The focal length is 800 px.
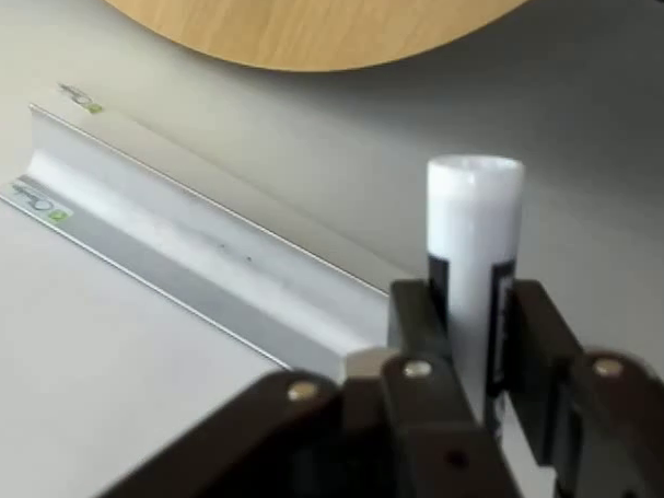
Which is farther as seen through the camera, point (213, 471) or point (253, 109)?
point (253, 109)

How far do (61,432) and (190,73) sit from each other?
37.7 cm

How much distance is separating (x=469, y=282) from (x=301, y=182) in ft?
1.357

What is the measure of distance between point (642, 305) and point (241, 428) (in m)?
0.471

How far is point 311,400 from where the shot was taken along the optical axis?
0.384ft

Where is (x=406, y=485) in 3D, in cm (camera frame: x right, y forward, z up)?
(0.9, 10.0, -2.9)

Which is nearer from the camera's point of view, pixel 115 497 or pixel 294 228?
pixel 115 497

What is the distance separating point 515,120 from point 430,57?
0.122 meters

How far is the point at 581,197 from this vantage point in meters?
0.623

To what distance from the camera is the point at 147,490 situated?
0.321ft

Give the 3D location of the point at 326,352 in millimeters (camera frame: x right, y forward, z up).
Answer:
(-3, 423, -55)

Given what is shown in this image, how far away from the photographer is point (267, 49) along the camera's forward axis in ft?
2.100

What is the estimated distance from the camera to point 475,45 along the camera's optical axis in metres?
0.815

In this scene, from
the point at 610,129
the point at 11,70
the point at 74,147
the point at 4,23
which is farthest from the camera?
the point at 610,129

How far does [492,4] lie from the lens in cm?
52.0

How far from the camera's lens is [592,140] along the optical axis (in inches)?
27.63

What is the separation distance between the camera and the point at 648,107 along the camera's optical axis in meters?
0.778

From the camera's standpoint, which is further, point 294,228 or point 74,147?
point 294,228

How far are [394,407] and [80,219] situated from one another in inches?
15.48

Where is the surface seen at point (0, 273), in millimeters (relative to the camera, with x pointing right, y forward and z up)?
(-182, 437, -13)

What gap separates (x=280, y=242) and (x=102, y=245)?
0.377ft

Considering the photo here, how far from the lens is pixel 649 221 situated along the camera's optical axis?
0.612m

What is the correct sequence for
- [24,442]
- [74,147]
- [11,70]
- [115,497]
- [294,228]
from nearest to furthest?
1. [115,497]
2. [24,442]
3. [74,147]
4. [294,228]
5. [11,70]
